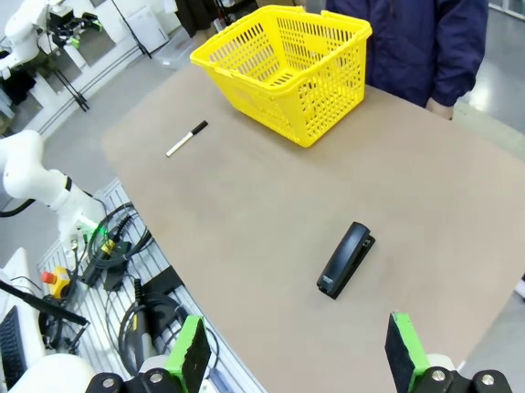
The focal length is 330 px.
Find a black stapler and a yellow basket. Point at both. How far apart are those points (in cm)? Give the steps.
Black stapler: pixel (358, 242), depth: about 48.3 cm
Yellow basket: pixel (287, 65), depth: about 83.2 cm
Offset across the image: about 46.5 cm
Depth offset = 83.2 - 48.3 = 34.9 cm
Straight-line distance = sqrt(offset across the image^2 + depth offset^2) = sqrt(46.5^2 + 34.9^2) = 58.1 cm
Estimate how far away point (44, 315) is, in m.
0.832
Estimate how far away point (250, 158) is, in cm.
71.4
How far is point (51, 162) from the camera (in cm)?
312.2
